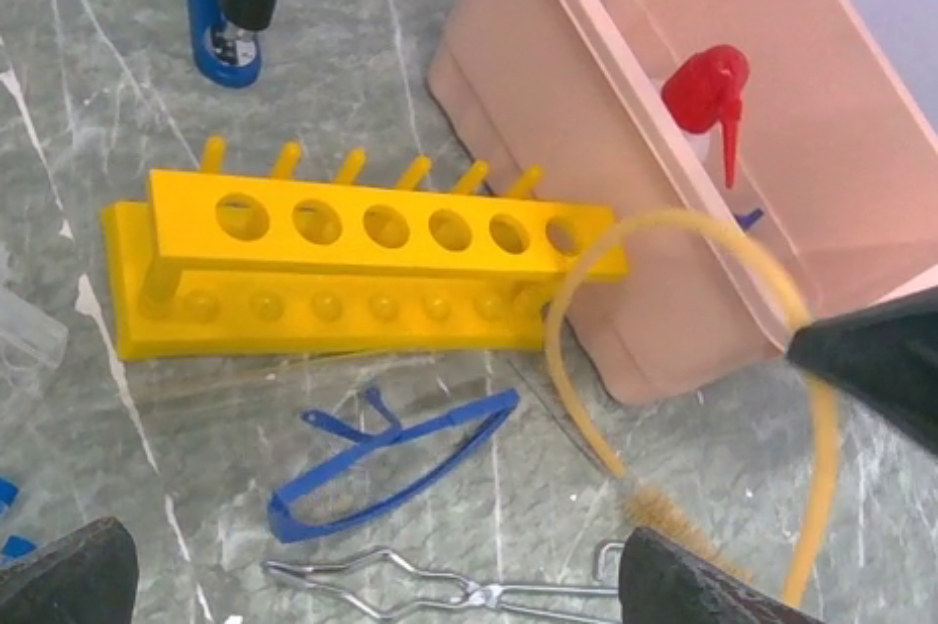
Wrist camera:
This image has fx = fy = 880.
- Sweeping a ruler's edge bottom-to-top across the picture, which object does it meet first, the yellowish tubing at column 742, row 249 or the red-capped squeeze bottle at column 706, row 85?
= the yellowish tubing
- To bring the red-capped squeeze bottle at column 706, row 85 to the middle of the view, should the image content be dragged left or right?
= left
